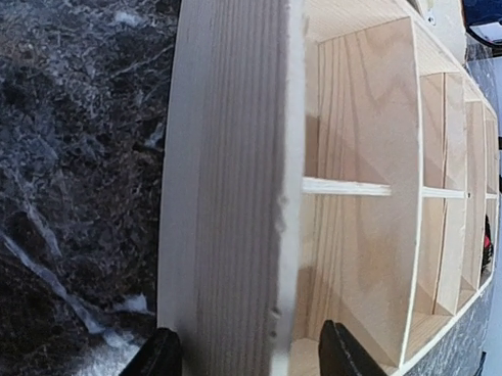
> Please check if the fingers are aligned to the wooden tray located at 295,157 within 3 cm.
no
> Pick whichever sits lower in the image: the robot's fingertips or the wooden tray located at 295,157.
The robot's fingertips are lower in the image.
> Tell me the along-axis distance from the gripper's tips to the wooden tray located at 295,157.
0.2 in ahead.
